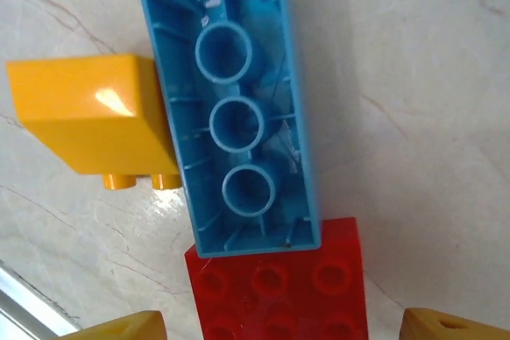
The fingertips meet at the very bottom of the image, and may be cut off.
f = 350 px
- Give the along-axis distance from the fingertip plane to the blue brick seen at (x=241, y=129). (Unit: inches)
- 0.8 in
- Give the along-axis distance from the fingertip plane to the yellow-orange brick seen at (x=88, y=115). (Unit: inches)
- 0.3 in
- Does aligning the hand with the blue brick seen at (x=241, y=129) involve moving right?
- no
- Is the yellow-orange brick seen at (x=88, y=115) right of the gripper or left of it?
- left
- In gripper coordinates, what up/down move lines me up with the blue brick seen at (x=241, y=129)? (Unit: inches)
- 1.9 in up
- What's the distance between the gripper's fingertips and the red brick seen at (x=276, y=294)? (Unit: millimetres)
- 11 mm
